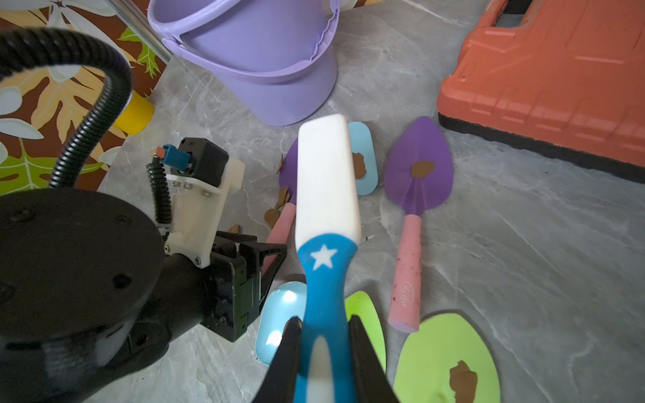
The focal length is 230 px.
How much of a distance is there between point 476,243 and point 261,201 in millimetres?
265

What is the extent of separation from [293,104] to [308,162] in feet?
0.713

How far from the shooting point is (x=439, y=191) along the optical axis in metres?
0.244

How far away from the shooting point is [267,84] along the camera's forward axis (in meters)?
0.282

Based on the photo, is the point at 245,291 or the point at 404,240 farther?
the point at 404,240

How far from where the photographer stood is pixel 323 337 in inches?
3.11

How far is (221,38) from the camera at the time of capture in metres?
0.226

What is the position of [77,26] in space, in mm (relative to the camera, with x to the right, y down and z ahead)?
(-542, -363, 504)

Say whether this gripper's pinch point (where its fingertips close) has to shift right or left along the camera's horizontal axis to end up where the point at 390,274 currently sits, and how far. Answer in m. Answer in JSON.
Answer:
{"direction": "right", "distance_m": 0.072}

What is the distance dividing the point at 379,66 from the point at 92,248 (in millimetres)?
377

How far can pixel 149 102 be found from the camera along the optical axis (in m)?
0.588

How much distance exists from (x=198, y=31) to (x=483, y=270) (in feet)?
1.130

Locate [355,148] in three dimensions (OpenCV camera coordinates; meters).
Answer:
(0.045, -0.063, 0.292)

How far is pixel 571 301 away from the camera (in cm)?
18.2

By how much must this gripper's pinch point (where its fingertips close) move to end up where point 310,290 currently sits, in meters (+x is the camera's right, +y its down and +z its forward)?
(-0.005, -0.016, -0.002)

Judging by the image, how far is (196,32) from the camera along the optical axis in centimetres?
22.0

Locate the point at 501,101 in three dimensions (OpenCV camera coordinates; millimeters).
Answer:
(163, -84, 205)

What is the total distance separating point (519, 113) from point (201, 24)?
297mm

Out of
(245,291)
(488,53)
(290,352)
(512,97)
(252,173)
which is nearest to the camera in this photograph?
(290,352)

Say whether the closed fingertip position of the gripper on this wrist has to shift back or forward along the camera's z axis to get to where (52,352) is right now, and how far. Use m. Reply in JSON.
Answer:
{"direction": "back", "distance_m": 0.024}

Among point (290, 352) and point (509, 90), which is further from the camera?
point (509, 90)

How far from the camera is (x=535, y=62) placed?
0.204 metres

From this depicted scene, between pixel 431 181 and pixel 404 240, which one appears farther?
pixel 431 181

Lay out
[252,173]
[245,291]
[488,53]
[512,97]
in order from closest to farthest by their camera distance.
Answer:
1. [245,291]
2. [512,97]
3. [488,53]
4. [252,173]

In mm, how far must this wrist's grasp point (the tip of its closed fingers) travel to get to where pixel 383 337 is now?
154

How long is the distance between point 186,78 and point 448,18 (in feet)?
1.857

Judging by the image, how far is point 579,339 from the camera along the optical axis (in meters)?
0.173
